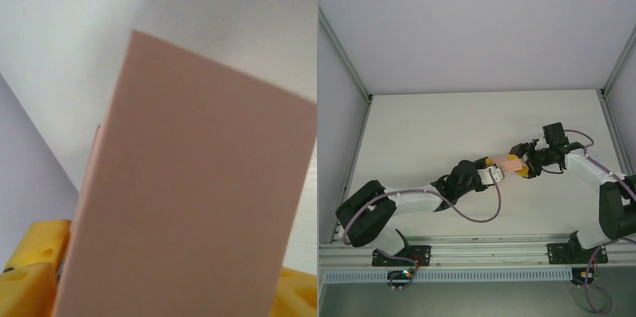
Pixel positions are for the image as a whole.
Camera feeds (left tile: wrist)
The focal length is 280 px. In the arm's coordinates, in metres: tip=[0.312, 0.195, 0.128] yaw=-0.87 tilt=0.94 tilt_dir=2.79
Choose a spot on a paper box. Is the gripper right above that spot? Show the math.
Paper box: at (199, 198)
Spot straight below the gripper: (313, 129)
Offset right in the image: about 0.008 m (as if seen from straight overhead; perspective puts the point's pixel left of the landing spot)
Offset up in the image: about 0.045 m (as if seen from straight overhead; perspective puts the point's pixel below the landing spot)
Image right, in the arm's axes = (cos(yaw), sin(yaw)) = (cos(-0.87), sin(-0.87)) = (0.645, -0.764)
Image up, in the arm's axes = (-sin(yaw), cos(yaw)) = (0.764, 0.645)
Move = offset right * image right + offset up * image up = 0.008 * (0.645, -0.764) + 0.045 * (0.764, 0.645) = (0.040, 0.023) m
Target = tip + move = (0.312, 0.195) + (0.040, 0.023) = (0.352, 0.218) m
Distance to move = sqrt(0.040^2 + 0.023^2) = 0.046 m
Lined up (within 0.02 m)? 0.046 >= 0.02, so no
